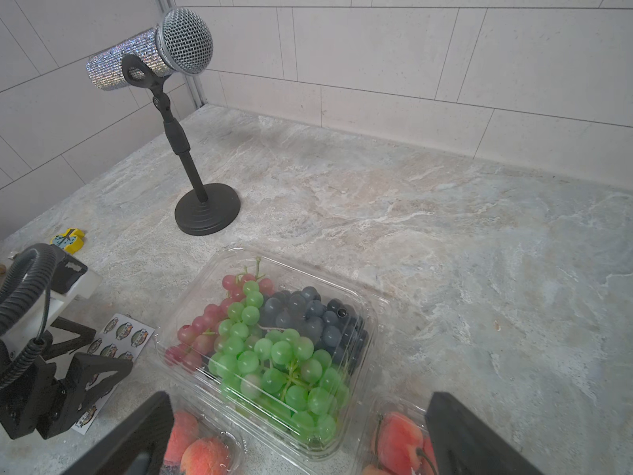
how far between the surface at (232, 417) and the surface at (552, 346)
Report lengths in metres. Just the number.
0.353
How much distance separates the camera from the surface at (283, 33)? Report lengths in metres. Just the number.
0.566
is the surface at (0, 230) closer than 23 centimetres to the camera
Nope
